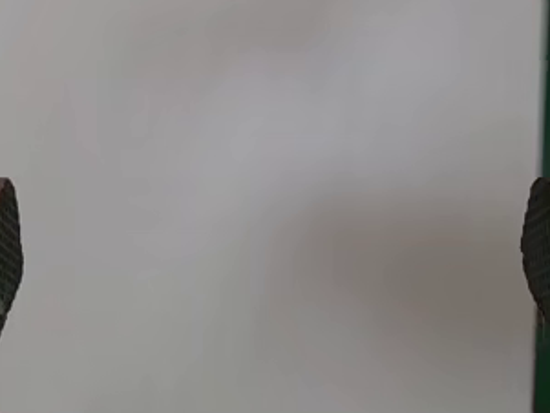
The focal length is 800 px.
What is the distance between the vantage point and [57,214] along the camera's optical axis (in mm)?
516

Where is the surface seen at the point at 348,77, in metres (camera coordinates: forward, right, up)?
(0.655, 0.058, 0.106)

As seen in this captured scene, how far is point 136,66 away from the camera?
58.8 centimetres

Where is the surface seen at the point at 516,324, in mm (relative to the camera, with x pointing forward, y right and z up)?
(614, 177, -87)

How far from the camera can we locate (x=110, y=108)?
0.565 meters

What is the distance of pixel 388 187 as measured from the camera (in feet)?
2.050

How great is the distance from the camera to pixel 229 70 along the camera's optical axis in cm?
61.8

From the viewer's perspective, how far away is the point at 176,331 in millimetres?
513

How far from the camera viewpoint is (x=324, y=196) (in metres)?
0.601

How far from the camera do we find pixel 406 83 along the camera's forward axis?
0.672 m

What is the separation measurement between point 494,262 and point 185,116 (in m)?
0.262

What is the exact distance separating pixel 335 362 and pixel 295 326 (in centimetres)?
3.6

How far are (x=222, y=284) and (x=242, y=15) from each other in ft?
0.767

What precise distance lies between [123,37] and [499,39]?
1.126 ft

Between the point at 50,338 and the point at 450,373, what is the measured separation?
27.7cm

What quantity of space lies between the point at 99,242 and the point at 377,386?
0.688ft

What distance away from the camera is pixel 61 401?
0.468 metres

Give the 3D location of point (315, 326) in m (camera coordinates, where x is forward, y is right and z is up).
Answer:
(0.552, 0.026, -0.081)
